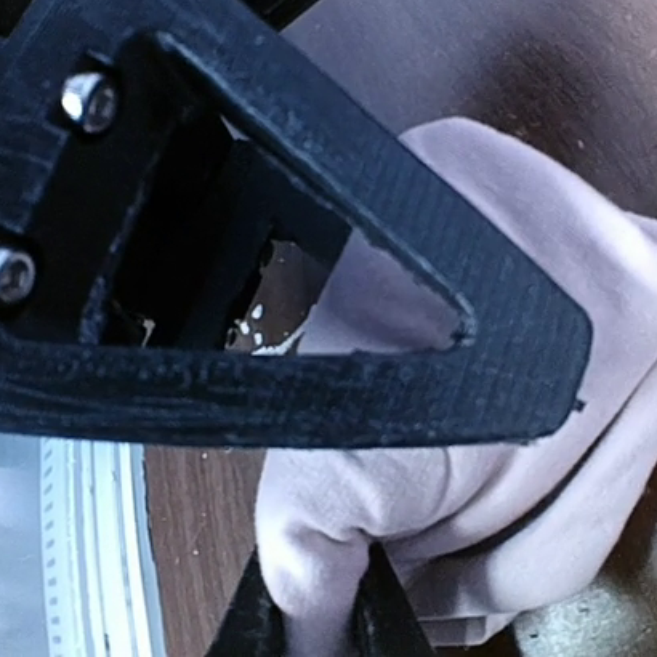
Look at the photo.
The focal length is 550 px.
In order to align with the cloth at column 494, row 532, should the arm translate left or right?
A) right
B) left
A) right
